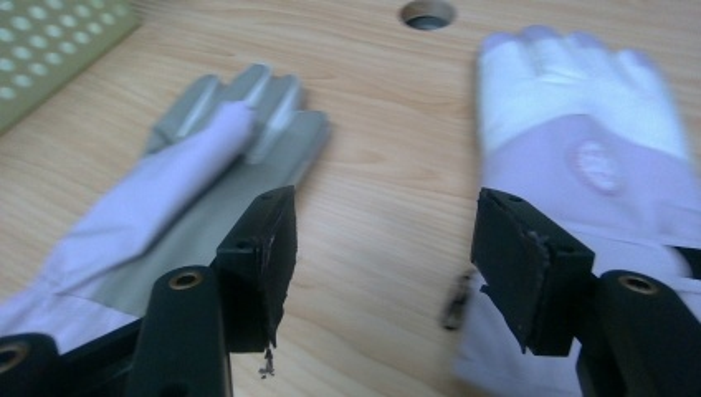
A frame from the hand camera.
Please report the distance between the lens and pixel 387,144. Use a full sentence.
Answer: Pixel 387,144 appears at a camera distance of 24.2 cm.
Distance from camera: which is greater, pixel 430,214 or pixel 584,217? Use a full sentence.
Answer: Looking at pixel 430,214 and pixel 584,217, the one further back is pixel 430,214.
Where along the depth axis is pixel 298,50, counting from the camera? Use a full sentence.
Answer: Along the camera's viewing axis, pixel 298,50 is 30.7 cm out.
which is deeper pixel 147,197 or pixel 468,343
Use a full sentence.
Answer: Seen from the camera, of pixel 147,197 and pixel 468,343 the further one is pixel 147,197.
Let me know the depth of pixel 516,126. Use a full sentence.
Answer: The distance from the camera to pixel 516,126 is 19.6 cm.
dist pixel 298,50 to pixel 430,214? Use a full sentence.
Answer: A string stretched from pixel 298,50 to pixel 430,214 would measure 19.0 cm.
